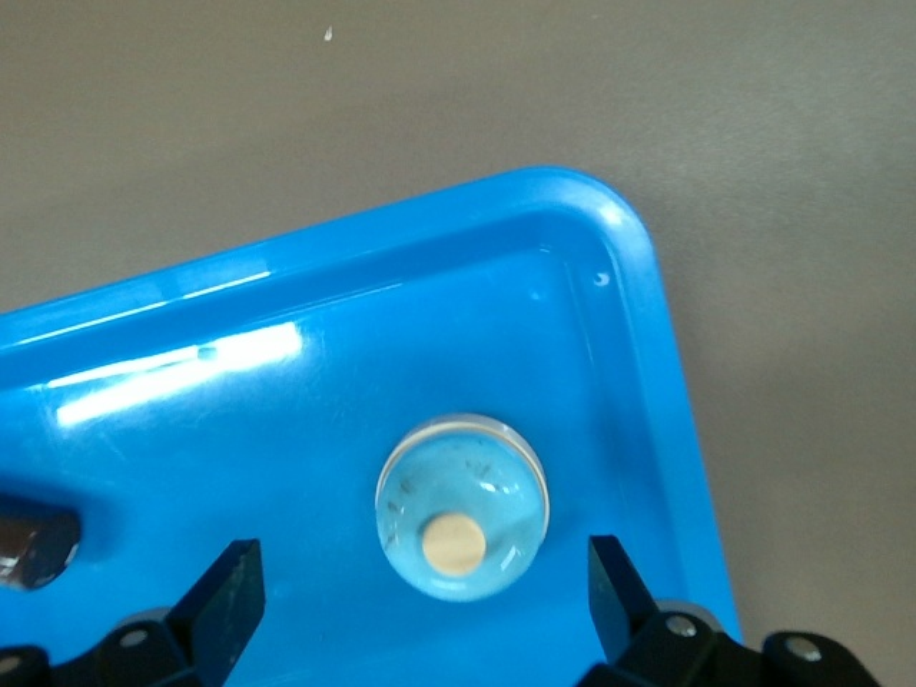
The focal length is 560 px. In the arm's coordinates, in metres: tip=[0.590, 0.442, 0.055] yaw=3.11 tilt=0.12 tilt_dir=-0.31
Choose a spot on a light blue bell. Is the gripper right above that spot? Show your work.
Light blue bell: pixel (460, 507)
Spot straight below the gripper: (431, 529)
Gap right in the picture ≈ 0.009 m
Gap up in the picture ≈ 0.006 m
Picture right, in the arm's axes = (cos(yaw), sin(yaw)) = (cos(3.11), sin(3.11)) = (-1.000, 0.032)
Picture up, in the arm's axes = (-sin(yaw), cos(yaw)) = (-0.032, -1.000)
Move = gap right · picture right + gap up · picture up = 0.009 · (-1.000, 0.032) + 0.006 · (-0.032, -1.000) = (-0.009, -0.006) m
Goal = tip + move = (0.590, 0.442) + (-0.009, -0.006) = (0.581, 0.436) m
Distance to move = √((-0.009)² + (-0.006)²) = 0.011 m
Lined up (within 0.02 m)? 0.011 < 0.02, so yes
